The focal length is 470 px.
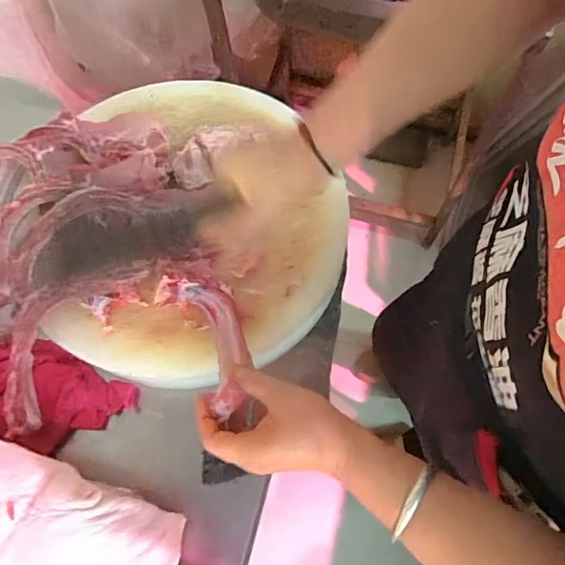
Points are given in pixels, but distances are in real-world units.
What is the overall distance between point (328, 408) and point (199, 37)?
115.6 cm

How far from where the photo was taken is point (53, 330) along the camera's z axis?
530 millimetres

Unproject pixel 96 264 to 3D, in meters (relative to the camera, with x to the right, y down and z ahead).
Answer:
(-0.205, -0.020, 0.545)

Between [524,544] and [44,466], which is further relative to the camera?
[44,466]

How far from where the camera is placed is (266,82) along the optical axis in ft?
5.336

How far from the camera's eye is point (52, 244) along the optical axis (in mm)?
528

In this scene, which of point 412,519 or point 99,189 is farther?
point 99,189

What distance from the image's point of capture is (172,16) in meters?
1.204

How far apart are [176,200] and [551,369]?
46.4 centimetres

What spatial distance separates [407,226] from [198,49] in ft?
2.635

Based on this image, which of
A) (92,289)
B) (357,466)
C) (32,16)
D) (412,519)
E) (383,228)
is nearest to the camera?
(412,519)

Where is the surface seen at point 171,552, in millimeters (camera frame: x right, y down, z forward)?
(-106, 263, 469)

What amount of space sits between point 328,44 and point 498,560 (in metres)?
1.668

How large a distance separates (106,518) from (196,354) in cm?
17.6

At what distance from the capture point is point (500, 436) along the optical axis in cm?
38.4

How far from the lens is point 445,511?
1.089ft

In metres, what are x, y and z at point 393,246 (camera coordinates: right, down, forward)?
(0.372, -0.119, 1.549)

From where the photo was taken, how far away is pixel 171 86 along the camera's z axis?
2.285 feet

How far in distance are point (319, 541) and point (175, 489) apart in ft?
2.389

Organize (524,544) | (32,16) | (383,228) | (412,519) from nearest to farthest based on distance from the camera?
(524,544) → (412,519) → (32,16) → (383,228)

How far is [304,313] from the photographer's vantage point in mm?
550

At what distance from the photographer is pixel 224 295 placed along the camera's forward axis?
1.767 ft

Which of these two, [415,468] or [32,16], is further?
[32,16]
